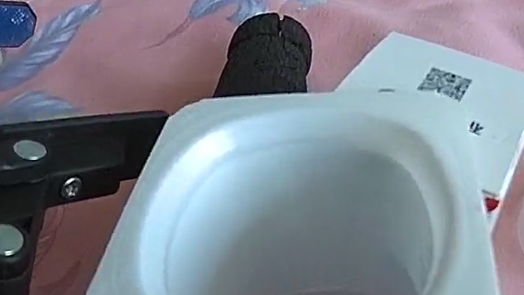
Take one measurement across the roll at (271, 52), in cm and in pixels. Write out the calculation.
Actual size ≈ 3.1 cm
Endpoints: (226, 55), (312, 51)
Apparent size = √((312 − 226)² + (55 − 51)²) = 86 px
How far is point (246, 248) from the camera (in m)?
0.105
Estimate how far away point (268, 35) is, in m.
0.173
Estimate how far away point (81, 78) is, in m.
0.215
